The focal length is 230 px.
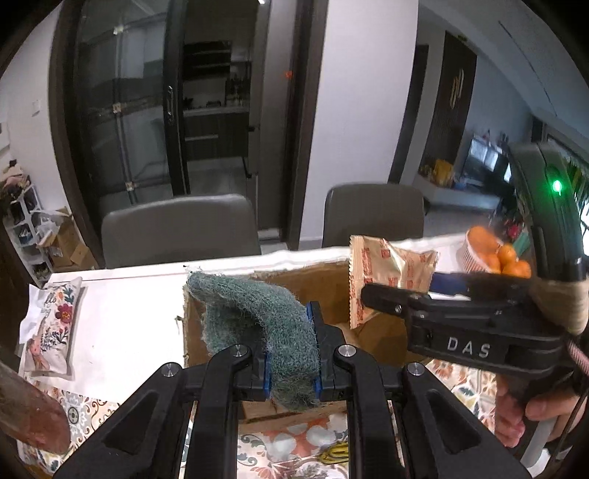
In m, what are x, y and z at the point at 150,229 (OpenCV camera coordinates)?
(-0.304, -0.045, 0.417)

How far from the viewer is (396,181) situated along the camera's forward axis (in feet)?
8.990

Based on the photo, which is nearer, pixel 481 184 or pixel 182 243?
pixel 182 243

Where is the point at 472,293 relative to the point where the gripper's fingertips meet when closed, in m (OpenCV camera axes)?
(0.141, -0.001, 0.002)

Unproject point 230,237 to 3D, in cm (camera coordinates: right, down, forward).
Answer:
(-13.1, -2.7, 46.8)

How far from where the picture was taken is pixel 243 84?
2489 mm

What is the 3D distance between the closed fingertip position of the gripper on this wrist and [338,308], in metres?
0.201

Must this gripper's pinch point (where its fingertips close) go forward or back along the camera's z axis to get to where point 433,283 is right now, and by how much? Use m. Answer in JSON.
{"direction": "forward", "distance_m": 0.031}

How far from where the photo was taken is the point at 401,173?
8.721ft

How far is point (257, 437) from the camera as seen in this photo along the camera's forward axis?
216 mm

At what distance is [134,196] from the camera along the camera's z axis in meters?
1.149

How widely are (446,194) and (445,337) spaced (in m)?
2.738

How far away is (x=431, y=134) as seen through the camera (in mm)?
2009

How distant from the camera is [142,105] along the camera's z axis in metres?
0.827

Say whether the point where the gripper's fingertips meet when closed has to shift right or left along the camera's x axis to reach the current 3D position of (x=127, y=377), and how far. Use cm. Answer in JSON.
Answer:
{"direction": "left", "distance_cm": 25.4}

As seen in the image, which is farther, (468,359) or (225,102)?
(225,102)

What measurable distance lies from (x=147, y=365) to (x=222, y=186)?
228.2 centimetres

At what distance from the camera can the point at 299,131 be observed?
1.093 meters

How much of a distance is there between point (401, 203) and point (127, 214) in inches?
28.12

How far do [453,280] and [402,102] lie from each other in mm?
1397

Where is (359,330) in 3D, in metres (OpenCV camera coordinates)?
(0.105, 0.124, 0.328)

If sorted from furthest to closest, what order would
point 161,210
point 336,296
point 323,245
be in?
point 323,245, point 161,210, point 336,296

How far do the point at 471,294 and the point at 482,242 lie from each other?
1.619 ft

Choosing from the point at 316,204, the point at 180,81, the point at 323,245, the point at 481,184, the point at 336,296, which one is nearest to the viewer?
the point at 336,296

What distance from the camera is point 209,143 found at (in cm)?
266.4

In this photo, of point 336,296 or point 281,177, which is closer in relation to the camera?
point 336,296

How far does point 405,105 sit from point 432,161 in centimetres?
155.9
